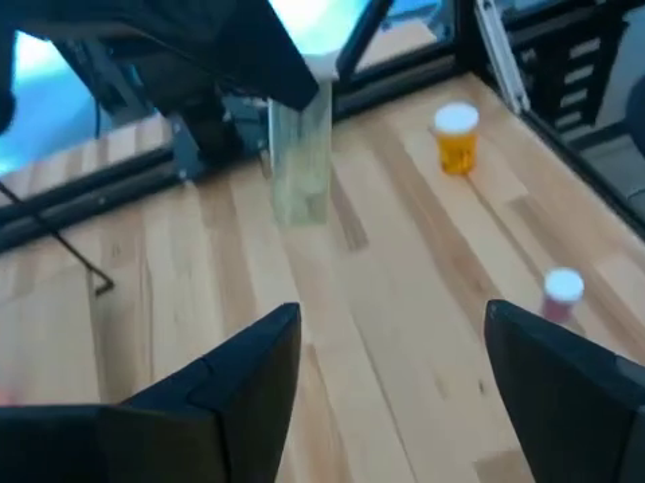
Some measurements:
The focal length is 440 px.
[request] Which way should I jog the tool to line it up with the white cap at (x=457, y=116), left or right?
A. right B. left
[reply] A.
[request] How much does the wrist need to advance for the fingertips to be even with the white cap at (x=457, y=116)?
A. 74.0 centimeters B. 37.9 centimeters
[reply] B.
